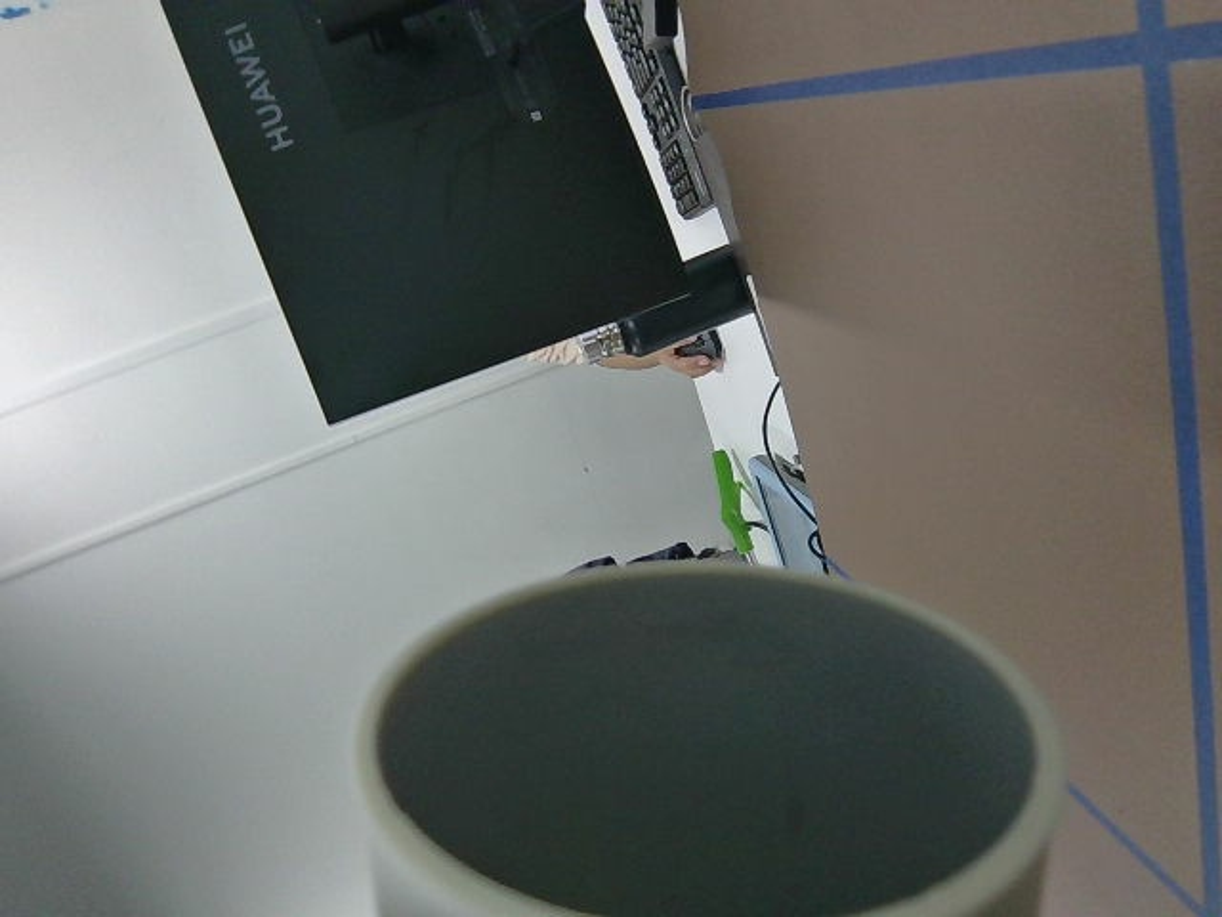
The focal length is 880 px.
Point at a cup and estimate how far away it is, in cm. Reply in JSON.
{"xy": [676, 740], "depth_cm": 15.1}
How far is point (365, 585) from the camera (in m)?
2.701
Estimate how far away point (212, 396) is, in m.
2.459
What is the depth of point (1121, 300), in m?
0.325
